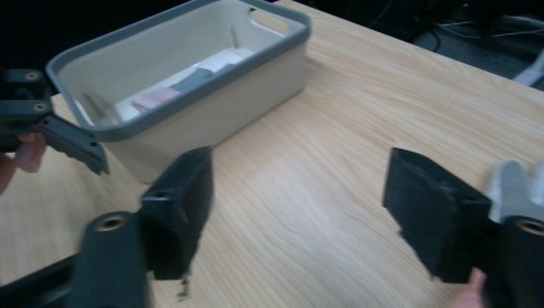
(1) Answer this for the image: the surface at (x=380, y=162) closer to the camera than the surface at (x=398, y=277)?
Options: Yes | No
Solution: No
(2) Depth ordering question: the surface at (x=516, y=19) in front of the surface at (x=191, y=227) relative to the camera?
Options: Yes | No
Solution: No
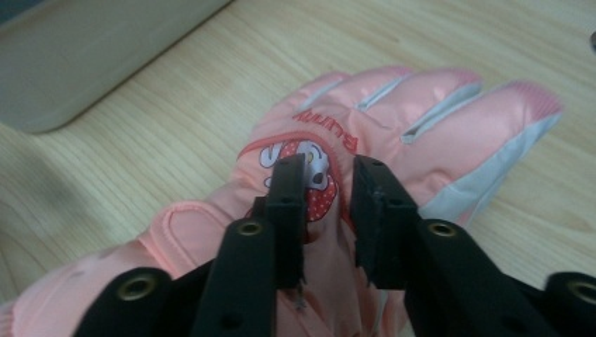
(3) Answer this for the image: the surface at (x=380, y=20) closer to the camera than the surface at (x=20, y=111)?
Options: No | Yes
Solution: No
(4) Depth ordering question: the surface at (x=30, y=240) in front of the surface at (x=551, y=52) relative to the camera?
Options: No | Yes
Solution: Yes
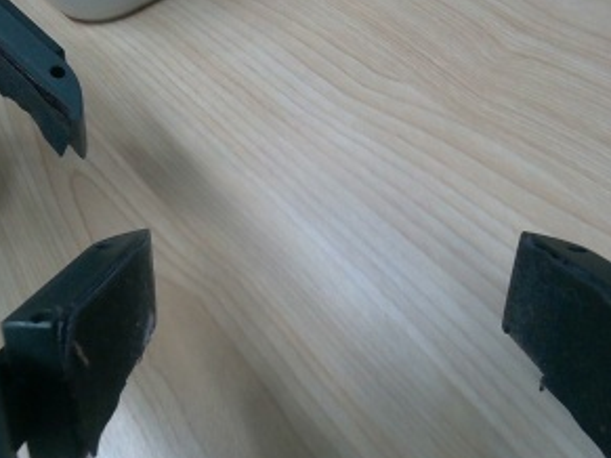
(5) Answer this for the image: the surface at (x=68, y=91) closer to the camera than the surface at (x=368, y=141)?
Options: No | Yes
Solution: Yes
(6) Depth ordering question: the surface at (x=355, y=396) in front of the surface at (x=406, y=200) relative to the camera?
Options: No | Yes
Solution: Yes
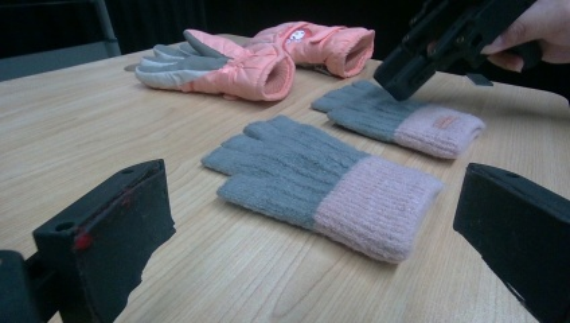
(7) Answer this for the image: the surface at (x=299, y=260) closer to the camera than the surface at (x=504, y=179)?
Options: Yes | No
Solution: No
(8) Depth ordering question: the surface at (x=528, y=276) in front of the surface at (x=442, y=92) relative to the camera?
Options: Yes | No
Solution: Yes
